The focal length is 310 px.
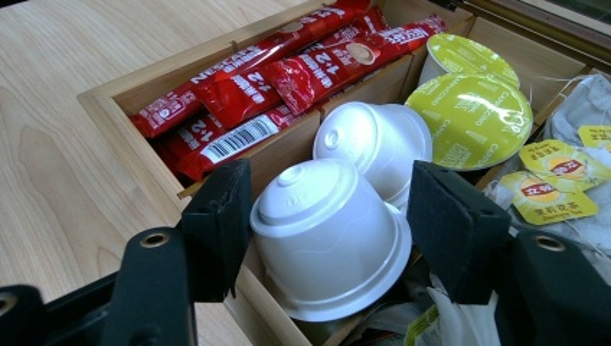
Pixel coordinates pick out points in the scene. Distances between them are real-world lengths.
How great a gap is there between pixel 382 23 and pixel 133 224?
0.215m

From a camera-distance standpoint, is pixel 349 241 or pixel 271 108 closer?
pixel 349 241

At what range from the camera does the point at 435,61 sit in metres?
0.159

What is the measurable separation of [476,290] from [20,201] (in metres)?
0.245

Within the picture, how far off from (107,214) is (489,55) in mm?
243

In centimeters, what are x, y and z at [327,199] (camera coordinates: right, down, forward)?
(0.6, 0.7, 7.9)

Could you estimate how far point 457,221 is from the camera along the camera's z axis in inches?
2.79

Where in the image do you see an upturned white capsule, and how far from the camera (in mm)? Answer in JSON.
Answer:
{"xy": [327, 238], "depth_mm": 77}

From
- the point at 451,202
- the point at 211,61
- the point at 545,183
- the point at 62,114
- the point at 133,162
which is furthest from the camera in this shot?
the point at 62,114

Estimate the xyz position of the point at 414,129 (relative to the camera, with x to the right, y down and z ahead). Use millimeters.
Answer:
(46, -18, 132)

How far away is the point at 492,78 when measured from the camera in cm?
14.4

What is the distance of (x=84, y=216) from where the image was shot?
0.611ft

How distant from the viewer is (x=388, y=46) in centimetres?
16.8

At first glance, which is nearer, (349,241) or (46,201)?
(349,241)

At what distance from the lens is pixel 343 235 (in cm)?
7.8

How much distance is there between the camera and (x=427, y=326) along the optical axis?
92 millimetres

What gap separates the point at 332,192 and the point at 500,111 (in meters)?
0.099

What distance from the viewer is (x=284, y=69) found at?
14.1 centimetres
